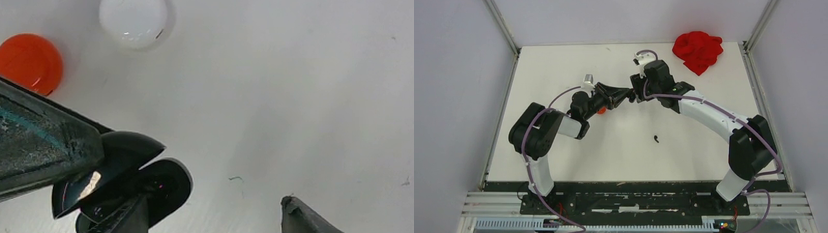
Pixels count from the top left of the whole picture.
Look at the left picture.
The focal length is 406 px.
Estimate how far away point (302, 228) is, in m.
0.112
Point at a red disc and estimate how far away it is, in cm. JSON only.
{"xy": [27, 62], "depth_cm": 28.9}
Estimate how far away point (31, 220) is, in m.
0.303
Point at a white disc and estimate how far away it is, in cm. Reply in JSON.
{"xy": [135, 14], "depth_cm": 28.6}
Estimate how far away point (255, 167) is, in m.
0.298
